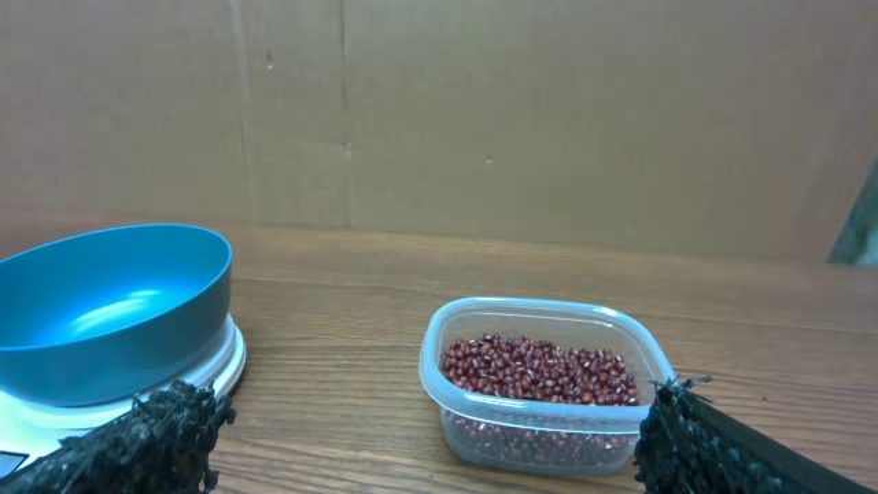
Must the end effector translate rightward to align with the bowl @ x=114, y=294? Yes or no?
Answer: no
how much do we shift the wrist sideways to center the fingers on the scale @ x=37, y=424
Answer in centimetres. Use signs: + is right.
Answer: -25.0
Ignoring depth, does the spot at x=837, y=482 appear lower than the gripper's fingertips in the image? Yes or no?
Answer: yes
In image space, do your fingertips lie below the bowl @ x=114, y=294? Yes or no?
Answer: yes
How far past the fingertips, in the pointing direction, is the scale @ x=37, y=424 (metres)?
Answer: 0.131
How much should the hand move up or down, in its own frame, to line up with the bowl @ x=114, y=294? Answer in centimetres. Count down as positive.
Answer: 12.3
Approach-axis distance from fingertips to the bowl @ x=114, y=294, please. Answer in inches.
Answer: 9.8
